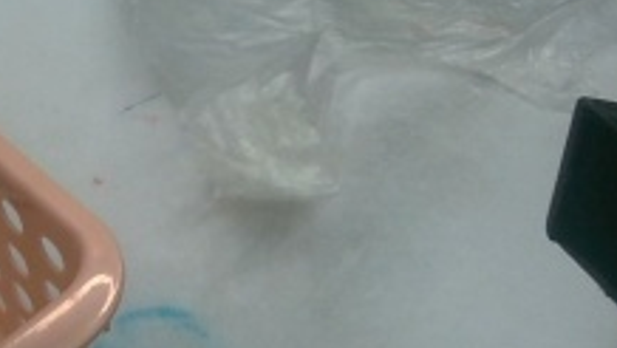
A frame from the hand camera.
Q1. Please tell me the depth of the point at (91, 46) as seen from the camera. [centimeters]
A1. I'd estimate 29.2 centimeters.

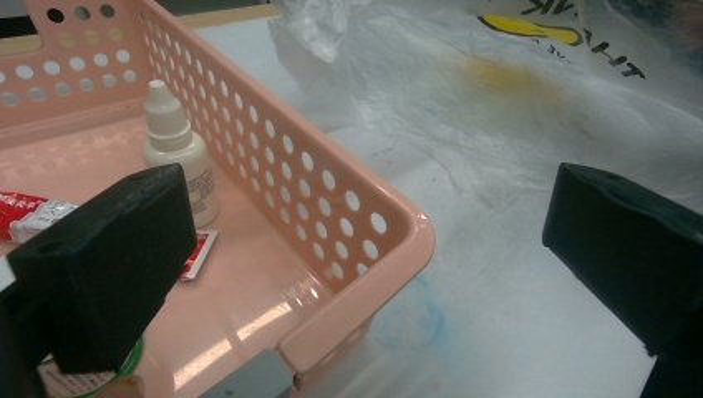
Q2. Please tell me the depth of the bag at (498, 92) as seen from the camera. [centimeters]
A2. I'd estimate 37.6 centimeters.

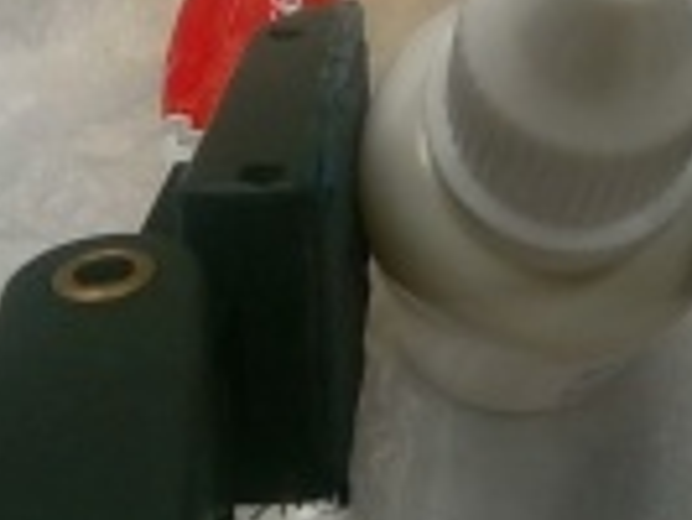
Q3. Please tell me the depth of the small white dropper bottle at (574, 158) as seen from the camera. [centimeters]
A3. I'd estimate 8.3 centimeters.

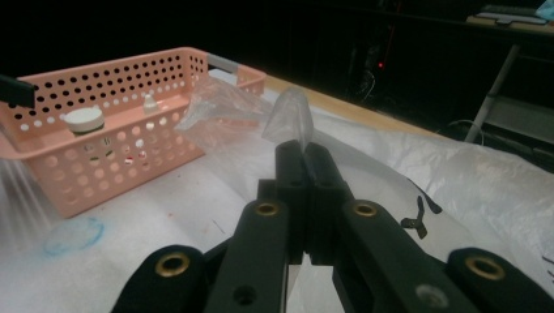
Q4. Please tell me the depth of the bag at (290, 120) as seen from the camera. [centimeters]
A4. I'd estimate 14.0 centimeters.

